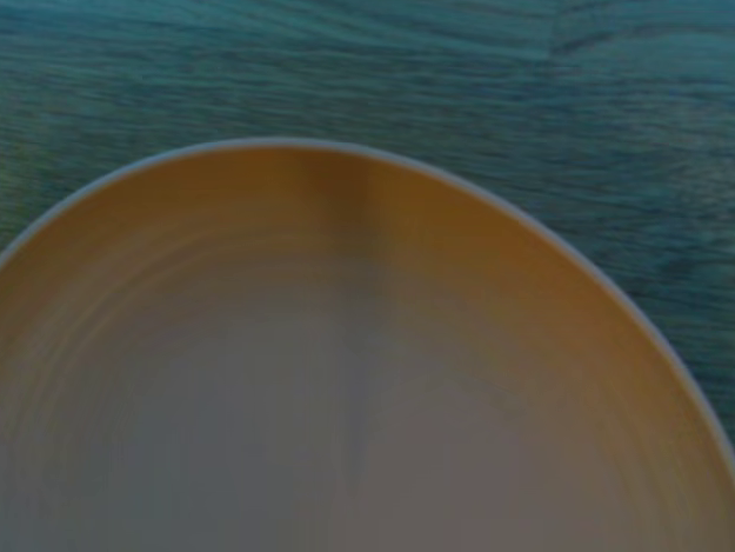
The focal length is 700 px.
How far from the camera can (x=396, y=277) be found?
6.57 inches

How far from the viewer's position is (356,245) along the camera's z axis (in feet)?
0.553

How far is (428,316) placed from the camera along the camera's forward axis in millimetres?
165

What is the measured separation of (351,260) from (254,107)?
0.045 meters

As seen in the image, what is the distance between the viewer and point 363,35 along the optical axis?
16.8cm

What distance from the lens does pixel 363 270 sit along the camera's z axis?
0.169 meters

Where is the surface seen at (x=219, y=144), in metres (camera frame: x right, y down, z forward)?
(-0.036, -0.032, 0.174)

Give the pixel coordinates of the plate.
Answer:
[346,404]

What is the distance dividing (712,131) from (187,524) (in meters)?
0.151

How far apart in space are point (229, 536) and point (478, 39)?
0.433 feet

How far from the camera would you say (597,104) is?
154 millimetres

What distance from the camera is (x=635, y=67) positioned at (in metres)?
0.152

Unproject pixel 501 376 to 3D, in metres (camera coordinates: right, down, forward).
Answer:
(0.030, 0.023, 0.159)

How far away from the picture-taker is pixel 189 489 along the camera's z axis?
0.583ft
